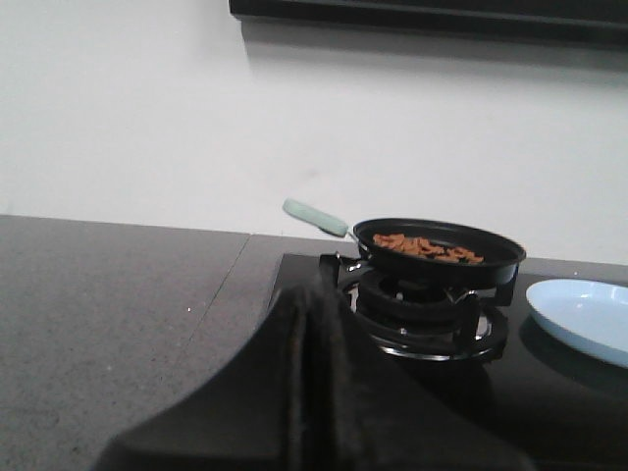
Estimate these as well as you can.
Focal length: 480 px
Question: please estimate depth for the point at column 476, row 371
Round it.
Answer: 41 centimetres

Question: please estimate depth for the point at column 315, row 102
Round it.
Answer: 73 centimetres

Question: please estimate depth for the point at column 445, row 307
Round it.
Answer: 45 centimetres

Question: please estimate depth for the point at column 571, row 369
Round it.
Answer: 42 centimetres

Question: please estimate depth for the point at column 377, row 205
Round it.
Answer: 76 centimetres

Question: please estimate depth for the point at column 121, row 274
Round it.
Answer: 58 centimetres

